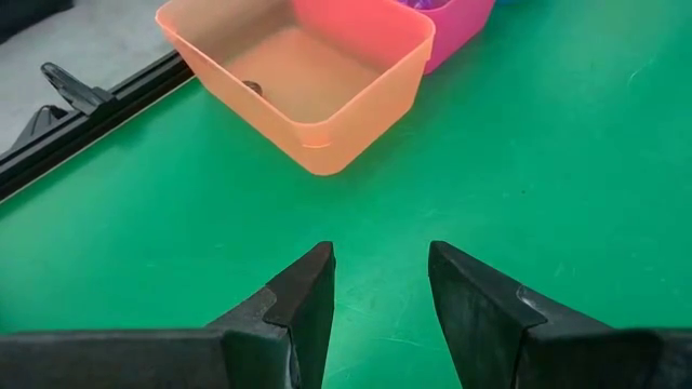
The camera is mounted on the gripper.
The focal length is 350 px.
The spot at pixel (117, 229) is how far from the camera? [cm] Maybe 26.5 cm.
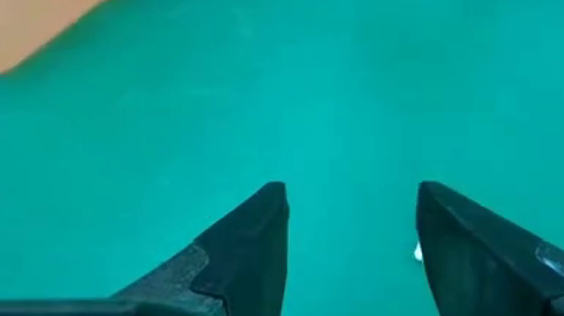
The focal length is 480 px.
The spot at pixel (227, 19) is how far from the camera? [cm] Maybe 30.5 cm.
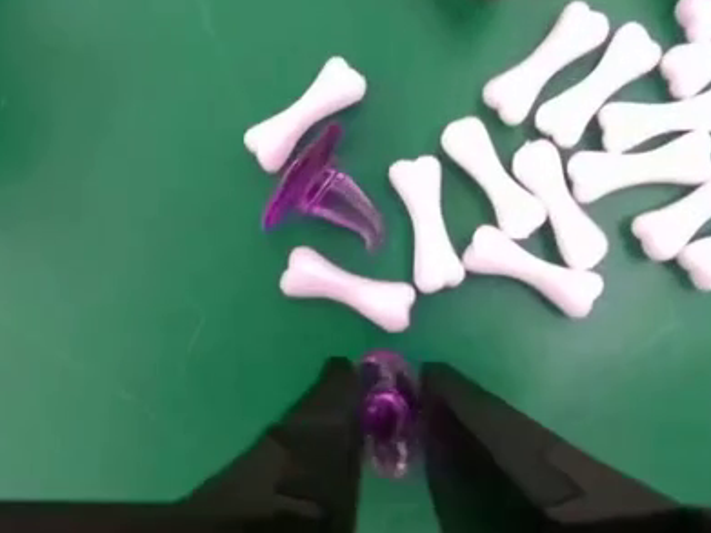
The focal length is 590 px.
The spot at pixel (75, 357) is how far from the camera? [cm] Maybe 11.5 cm.
